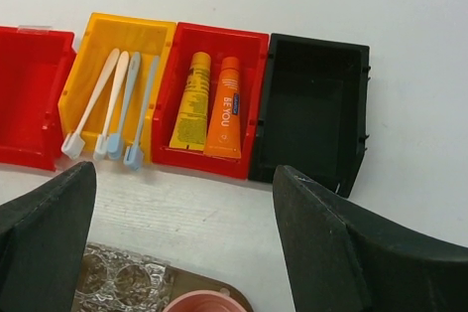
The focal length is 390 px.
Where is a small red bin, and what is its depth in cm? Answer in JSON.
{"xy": [222, 43], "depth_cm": 51.9}
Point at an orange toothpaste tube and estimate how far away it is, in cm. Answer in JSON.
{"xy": [222, 142], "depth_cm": 47.9}
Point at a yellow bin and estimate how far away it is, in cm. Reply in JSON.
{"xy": [131, 35], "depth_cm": 54.6}
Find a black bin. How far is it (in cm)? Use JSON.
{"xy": [312, 115], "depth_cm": 52.6}
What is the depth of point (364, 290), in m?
0.07
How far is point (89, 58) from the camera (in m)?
0.53
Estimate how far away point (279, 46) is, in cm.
49.5
